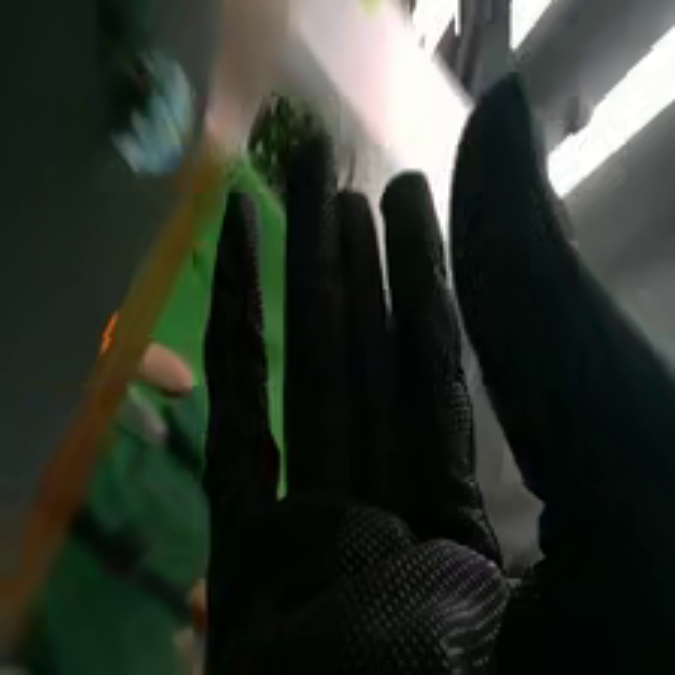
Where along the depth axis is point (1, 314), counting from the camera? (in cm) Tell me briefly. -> Roughly 17.9 centimeters.
